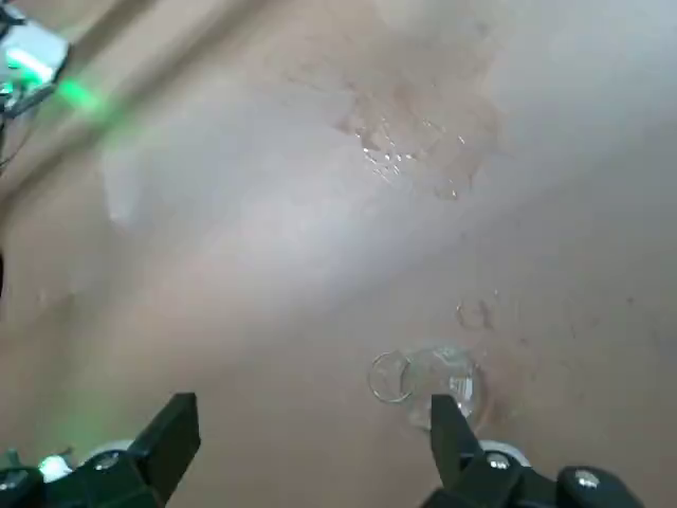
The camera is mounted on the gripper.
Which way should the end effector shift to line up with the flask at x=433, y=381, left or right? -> right
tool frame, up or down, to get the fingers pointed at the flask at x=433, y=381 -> down
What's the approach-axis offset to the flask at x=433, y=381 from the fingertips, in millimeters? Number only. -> 248
